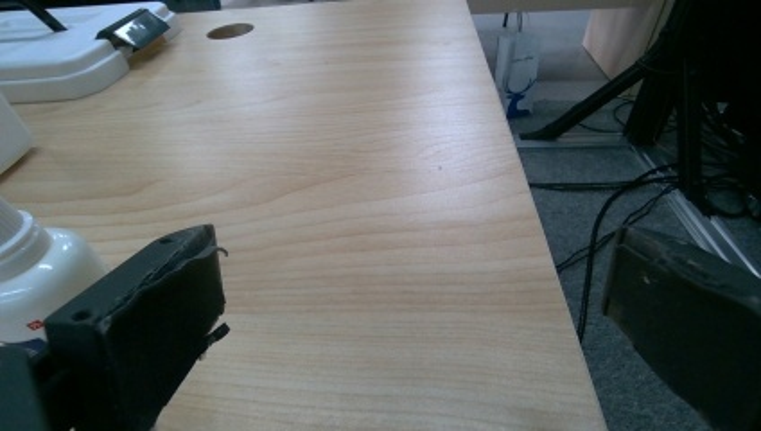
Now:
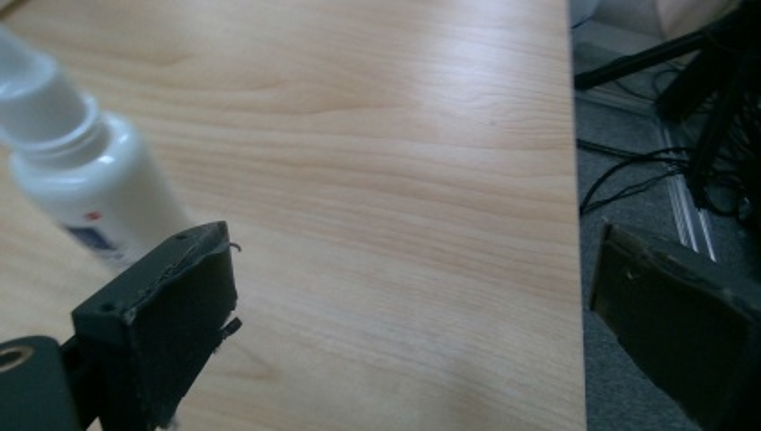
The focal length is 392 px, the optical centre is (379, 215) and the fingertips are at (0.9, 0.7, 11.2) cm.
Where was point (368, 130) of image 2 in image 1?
[323, 202]
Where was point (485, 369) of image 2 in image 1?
[481, 402]
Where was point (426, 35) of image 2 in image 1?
[368, 113]
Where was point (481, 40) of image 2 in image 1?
[417, 105]
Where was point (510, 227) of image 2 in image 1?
[476, 253]
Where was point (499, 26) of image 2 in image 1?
[431, 90]
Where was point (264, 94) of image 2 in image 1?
[223, 195]
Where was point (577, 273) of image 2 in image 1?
[555, 281]
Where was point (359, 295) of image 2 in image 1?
[335, 356]
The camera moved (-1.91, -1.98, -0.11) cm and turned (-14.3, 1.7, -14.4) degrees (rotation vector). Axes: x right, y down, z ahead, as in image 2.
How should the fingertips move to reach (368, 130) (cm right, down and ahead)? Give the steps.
In image 1: (323, 202)
Lens distortion: small
Corrected for the turn = (323, 202) rotated by (14.3, -1.7, 14.4) degrees = (326, 86)
Disparity in y = 86 - 130 = -44 px
Pixels from centre = 86 - 215 = -129 px
Depth = (focal length × move down - pixels from centre × move ahead) / disparity = (392 × (-1.98) - (-129) × (-0.11)) / (-44) = (-776.16 - 14.19) / (-44) = -790.35 / (-44) = 18.0 cm
Right of the camera = (x - centre x) × depth / focal length = (368 - 379) × 18.0 / 392 = -0.5 cm
Down from the camera = (y - centre y) × depth / focal length = (130 - 215) × 18.0 / 392 = -3.9 cm
Offset = (right, down, depth) - fingertips = (-0.5, -3.9, 18.0) - (0.9, 0.7, 11.2) = (-1.4, -4.6, 6.8) cm
Between the fingers? no
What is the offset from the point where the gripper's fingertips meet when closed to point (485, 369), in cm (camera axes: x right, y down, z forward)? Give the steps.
In image 1: (481, 402)
Lens distortion: small
Corrected for the turn = (481, 402) rotated by (14.3, -1.7, 14.4) degrees = (427, 309)
Disparity in y = 309 - 369 = -60 px
Pixels from centre = 309 - 215 = 94 px
Depth = (focal length × move down - pixels from centre × move ahead) / disparity = (392 × (-1.98) - 94 × (-0.11)) / (-60) = (-776.16 - (-10.34)) / (-60) = -765.82 / (-60) = 12.8 cm
Right of the camera = (x - centre x) × depth / focal length = (485 - 379) × 12.8 / 392 = 3.5 cm
Down from the camera = (y - centre y) × depth / focal length = (369 - 215) × 12.8 / 392 = 5.0 cm
Offset = (right, down, depth) - fingertips = (3.5, 5.0, 12.8) - (0.9, 0.7, 11.2) = (2.6, 4.3, 1.6) cm
Between the fingers? no
